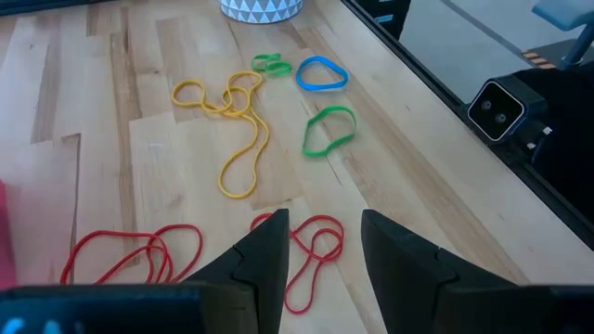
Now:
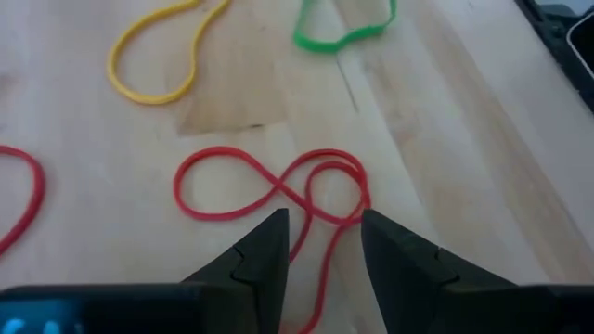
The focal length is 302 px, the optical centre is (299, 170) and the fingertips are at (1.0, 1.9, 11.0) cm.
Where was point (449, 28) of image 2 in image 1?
[394, 125]
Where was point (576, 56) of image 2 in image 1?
[475, 124]
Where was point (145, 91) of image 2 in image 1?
[235, 192]
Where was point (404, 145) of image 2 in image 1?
[368, 198]
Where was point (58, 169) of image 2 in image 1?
[207, 232]
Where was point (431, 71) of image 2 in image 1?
[383, 153]
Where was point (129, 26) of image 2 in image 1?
[225, 162]
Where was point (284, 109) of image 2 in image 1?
[301, 189]
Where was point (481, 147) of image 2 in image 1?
[417, 191]
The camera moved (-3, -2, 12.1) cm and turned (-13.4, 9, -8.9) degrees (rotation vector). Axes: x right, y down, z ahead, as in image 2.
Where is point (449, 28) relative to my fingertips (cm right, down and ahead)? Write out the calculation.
Match in image 1: (394, 125)
Lens distortion: small
Corrected for the turn = (394, 125) rotated by (13.4, -9, 8.9) degrees = (359, 65)
Parallax in x = 359 - 449 = -90 px
Pixels from centre = 359 - 299 = 60 px
Depth = (focal length * move right - pixels from centre * move ahead) / parallax = (302 * (-3) - 60 * 12.1) / (-90) = (-906 - 726) / (-90) = -1632 / (-90) = 18.1 cm
Right of the camera = (x - centre x) * depth / focal length = (449 - 299) * 18.1 / 302 = 9.0 cm
Down from the camera = (y - centre y) * depth / focal length = (28 - 170) * 18.1 / 302 = -8.5 cm
Offset = (right, down, depth) - fingertips = (9.0, -8.5, 18.1) - (1.0, 1.9, 11.0) = (8.0, -10.4, 7.1) cm
Would closing now pinch that exact spot? no
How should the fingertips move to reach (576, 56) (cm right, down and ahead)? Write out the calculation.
Match in image 1: (475, 124)
Lens distortion: small
Corrected for the turn = (475, 124) rotated by (13.4, -9, 8.9) degrees = (434, 79)
Parallax in x = 434 - 576 = -142 px
Pixels from centre = 434 - 299 = 135 px
Depth = (focal length * move right - pixels from centre * move ahead) / parallax = (302 * (-3) - 135 * 12.1) / (-142) = (-906 - 1633.5) / (-142) = -2539.5 / (-142) = 17.9 cm
Right of the camera: about 16.7 cm
Down from the camera: about -6.8 cm
Offset = (right, down, depth) - fingertips = (16.7, -6.8, 17.9) - (1.0, 1.9, 11.0) = (15.7, -8.7, 6.9) cm
Would closing now pinch that exact spot? no
